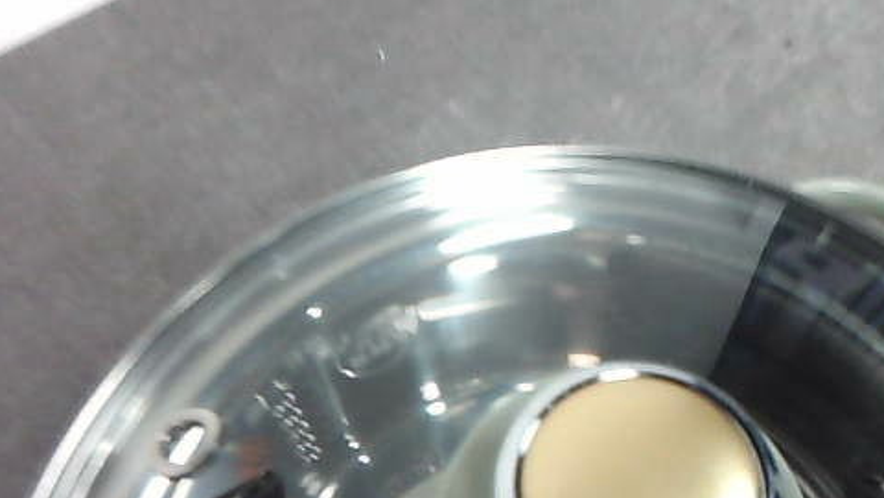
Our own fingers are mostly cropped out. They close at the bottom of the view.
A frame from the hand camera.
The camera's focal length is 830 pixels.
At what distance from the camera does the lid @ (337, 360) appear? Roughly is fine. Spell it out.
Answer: twenty-three centimetres
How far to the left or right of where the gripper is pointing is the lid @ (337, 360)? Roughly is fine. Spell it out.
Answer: left by six centimetres
